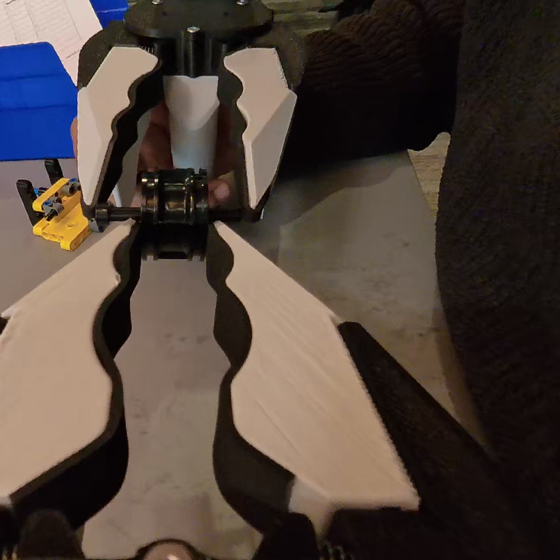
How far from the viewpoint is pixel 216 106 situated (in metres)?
0.238

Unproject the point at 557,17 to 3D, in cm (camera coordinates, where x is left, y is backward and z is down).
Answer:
(-8.9, -18.2, -8.8)

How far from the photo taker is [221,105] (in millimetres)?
242

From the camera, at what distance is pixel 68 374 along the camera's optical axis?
0.075 metres

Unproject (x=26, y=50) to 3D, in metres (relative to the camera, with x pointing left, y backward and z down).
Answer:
(0.193, -0.323, -0.176)

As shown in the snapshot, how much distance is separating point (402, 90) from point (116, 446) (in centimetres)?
34.6

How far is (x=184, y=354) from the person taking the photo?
240 mm

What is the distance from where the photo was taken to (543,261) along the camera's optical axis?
0.645 feet

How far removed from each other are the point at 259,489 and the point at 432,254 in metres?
0.250

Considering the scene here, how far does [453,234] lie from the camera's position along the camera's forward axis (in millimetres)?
250

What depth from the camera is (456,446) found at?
0.258 ft

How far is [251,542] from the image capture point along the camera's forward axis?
0.177 meters

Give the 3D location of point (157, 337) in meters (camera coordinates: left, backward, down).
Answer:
(0.067, -0.247, 0.032)

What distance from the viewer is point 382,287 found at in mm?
280
